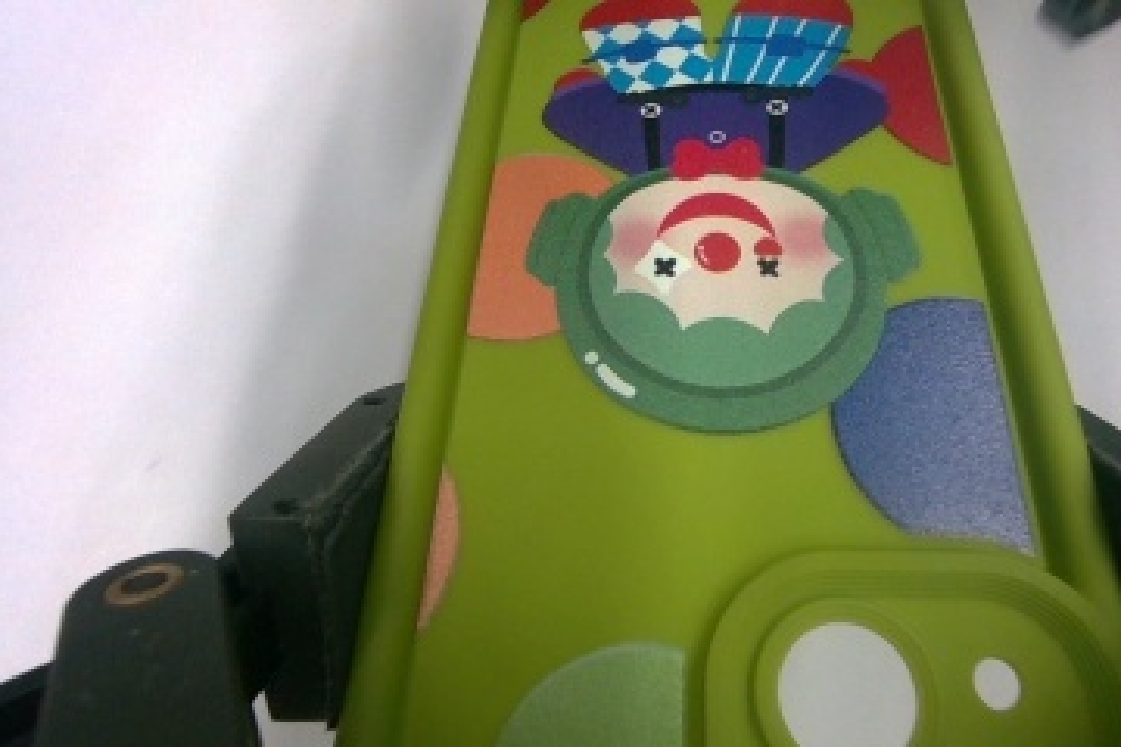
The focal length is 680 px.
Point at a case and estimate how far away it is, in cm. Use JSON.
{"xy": [686, 515], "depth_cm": 6.9}
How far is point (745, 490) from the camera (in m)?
0.070
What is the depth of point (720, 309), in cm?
7.8
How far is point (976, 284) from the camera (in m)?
0.078
